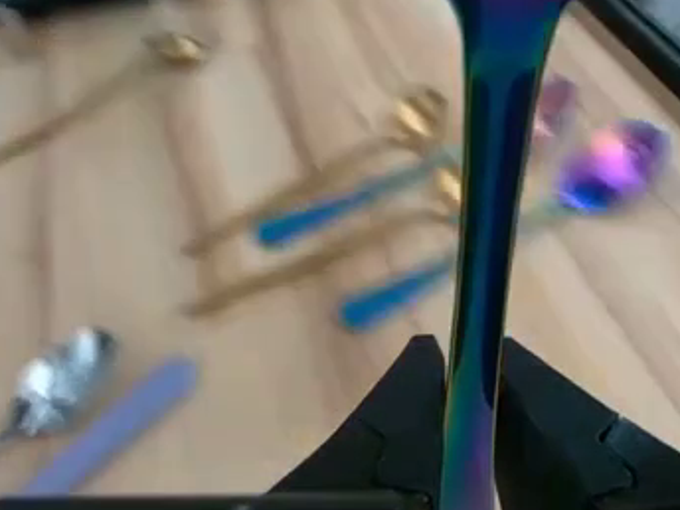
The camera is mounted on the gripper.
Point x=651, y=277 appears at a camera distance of 312 mm.
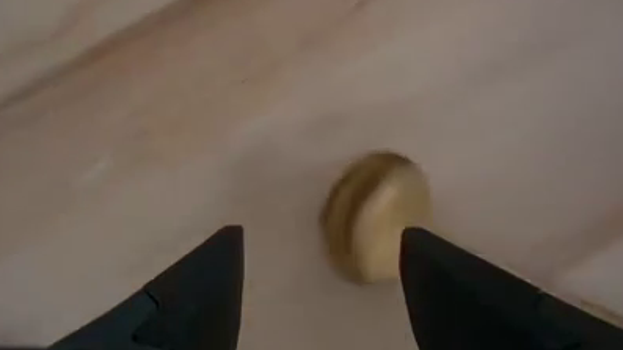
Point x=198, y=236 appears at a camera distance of 155 mm.
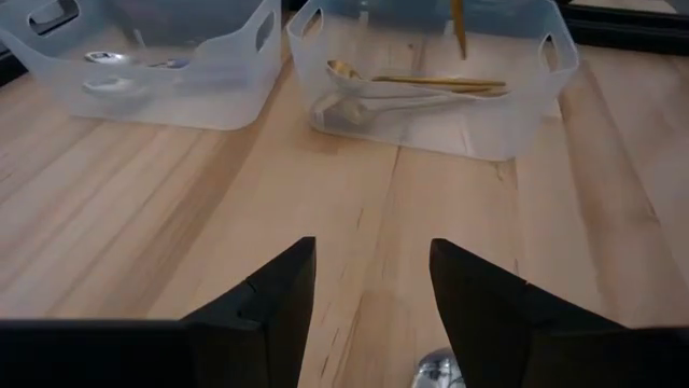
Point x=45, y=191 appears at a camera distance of 243 mm.
